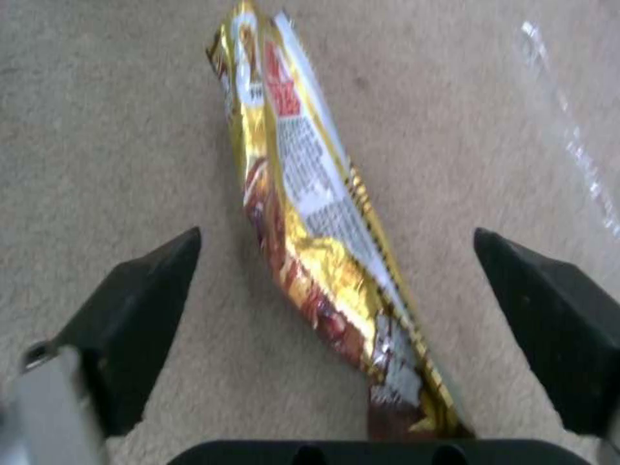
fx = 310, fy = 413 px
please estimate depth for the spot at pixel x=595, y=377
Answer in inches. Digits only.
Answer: 2.8
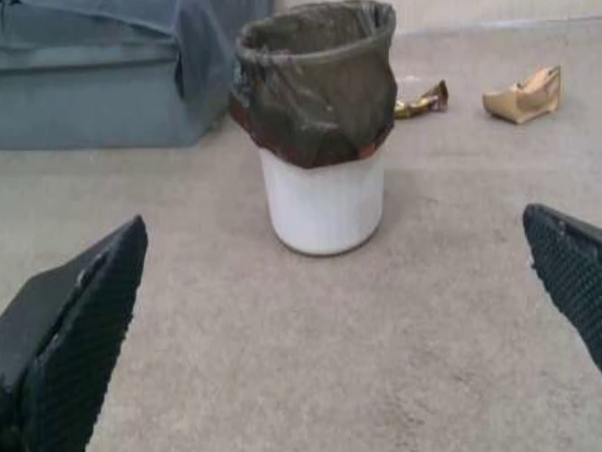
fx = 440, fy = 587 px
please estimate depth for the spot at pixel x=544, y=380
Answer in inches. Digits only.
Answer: 18.9
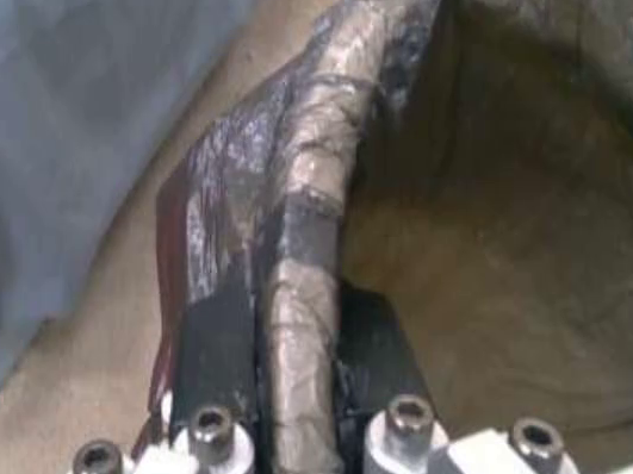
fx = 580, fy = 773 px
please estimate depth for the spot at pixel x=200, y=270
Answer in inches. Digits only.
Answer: 6.2
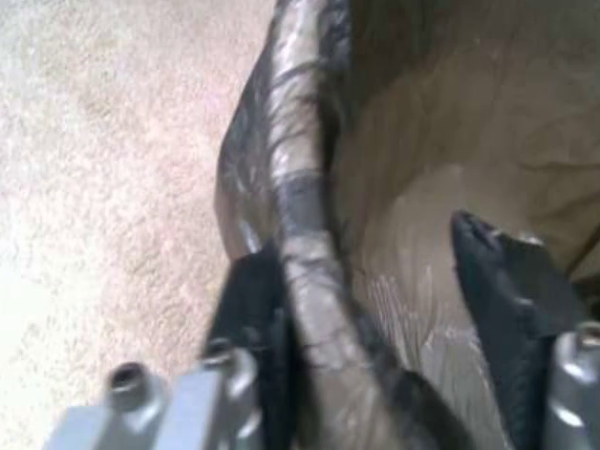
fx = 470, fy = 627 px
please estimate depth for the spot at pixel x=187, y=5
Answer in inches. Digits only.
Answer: 19.0
